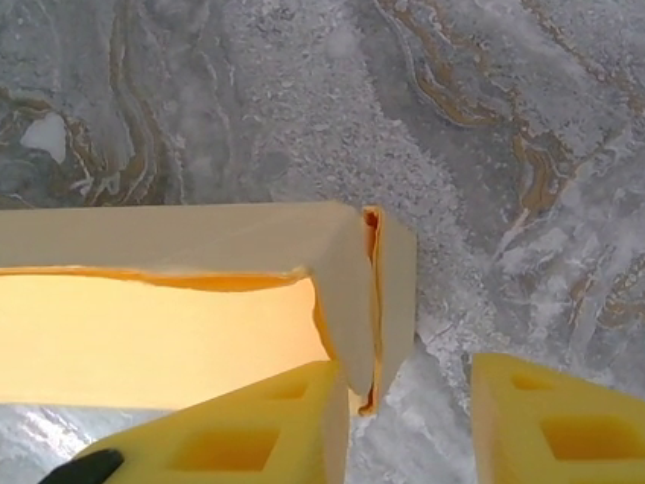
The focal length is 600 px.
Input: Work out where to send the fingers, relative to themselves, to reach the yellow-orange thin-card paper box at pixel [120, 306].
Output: 2.1 inches left / 0.0 inches up / 0.7 inches forward
